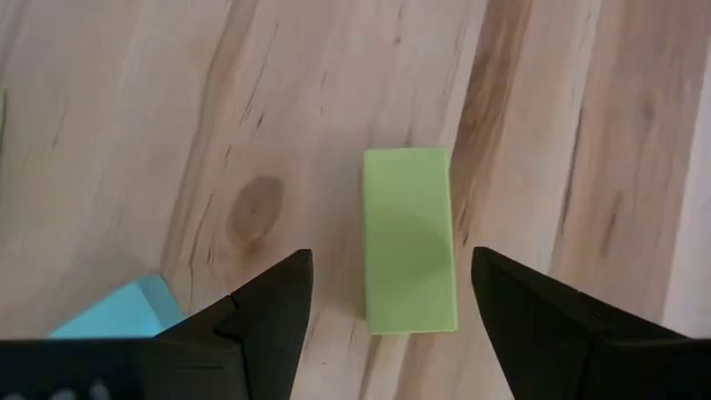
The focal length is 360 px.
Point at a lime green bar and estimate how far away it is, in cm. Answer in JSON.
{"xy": [410, 240], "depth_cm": 11.9}
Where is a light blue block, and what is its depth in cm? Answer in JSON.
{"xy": [117, 317], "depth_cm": 11.6}
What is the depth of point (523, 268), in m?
0.089
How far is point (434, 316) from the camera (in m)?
0.117
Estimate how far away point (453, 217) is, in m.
0.137
